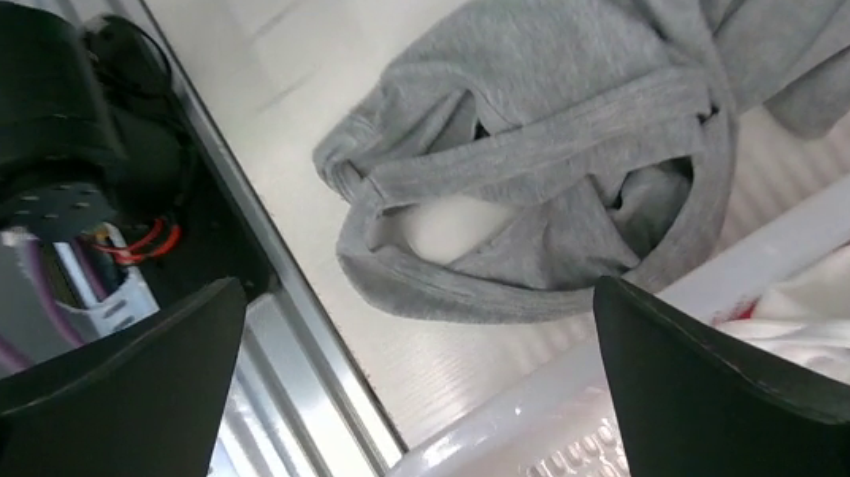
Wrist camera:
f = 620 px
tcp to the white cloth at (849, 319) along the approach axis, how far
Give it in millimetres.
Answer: 25 millimetres
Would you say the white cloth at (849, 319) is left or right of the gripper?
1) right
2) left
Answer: 1) right
